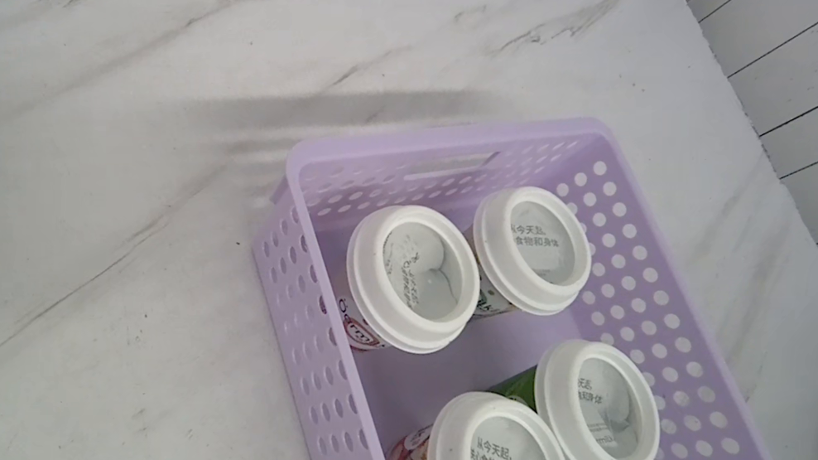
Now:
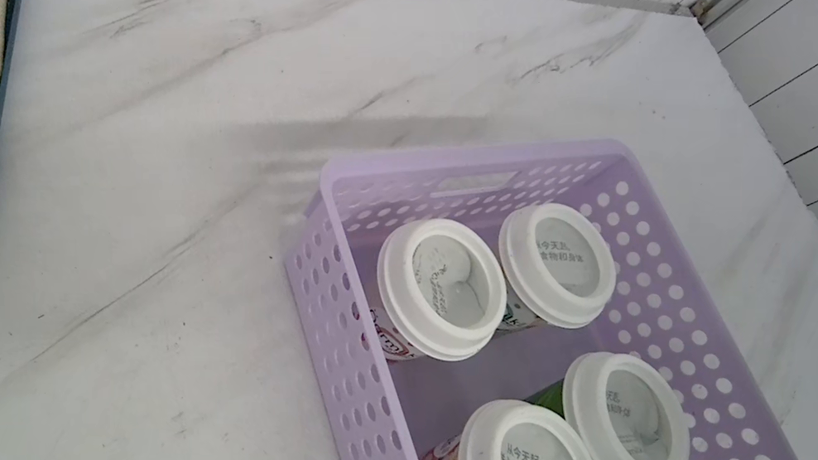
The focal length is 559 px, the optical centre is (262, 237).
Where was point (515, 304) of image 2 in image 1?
[488, 291]
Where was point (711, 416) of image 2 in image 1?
[681, 399]
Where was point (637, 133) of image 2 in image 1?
[616, 106]
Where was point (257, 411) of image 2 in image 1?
[222, 405]
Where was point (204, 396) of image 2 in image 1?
[167, 391]
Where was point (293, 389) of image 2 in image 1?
[260, 380]
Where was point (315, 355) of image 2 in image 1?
[283, 345]
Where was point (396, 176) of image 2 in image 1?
[366, 160]
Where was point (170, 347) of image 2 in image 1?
[130, 341]
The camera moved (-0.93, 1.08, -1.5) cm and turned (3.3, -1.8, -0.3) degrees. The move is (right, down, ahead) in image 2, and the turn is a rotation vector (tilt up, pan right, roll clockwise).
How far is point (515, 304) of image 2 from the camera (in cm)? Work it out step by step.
Match in image 1: (488, 291)
Lens distortion: small
Without the rotation = (488, 291) rotated by (-3.3, 1.8, 0.3) degrees = (510, 326)
Parallax in y = 326 - 304 = 22 px
Pixels from centre = 326 - 237 = 89 px
Depth = (focal length × move down - pixels from centre × move ahead) / parallax = (559 × 1.08 - 89 × (-1.5)) / 22 = (603.72 - (-133.5)) / 22 = 737.22 / 22 = 33.5 cm
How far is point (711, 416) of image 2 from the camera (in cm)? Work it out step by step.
Match in image 1: (681, 399)
Lens distortion: small, but non-square pixels can throw off triangulation
Estimated depth ≈ 35.5 cm
